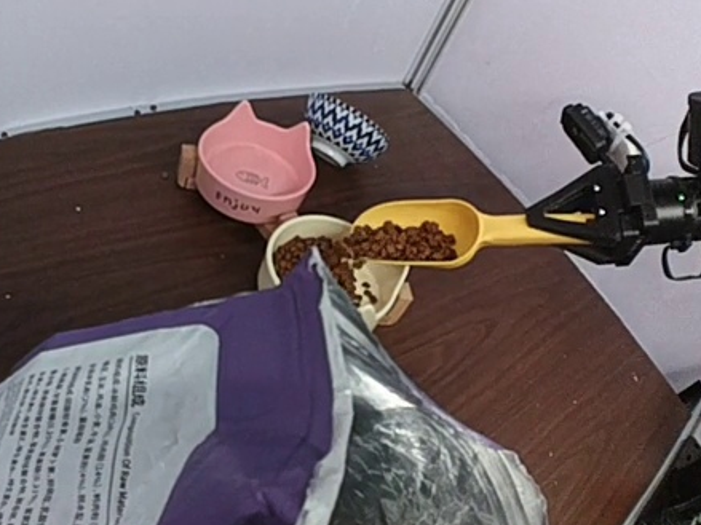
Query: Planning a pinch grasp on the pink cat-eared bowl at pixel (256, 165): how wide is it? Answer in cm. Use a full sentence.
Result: Measured across, the pink cat-eared bowl at pixel (256, 165) comes to 12.6cm.
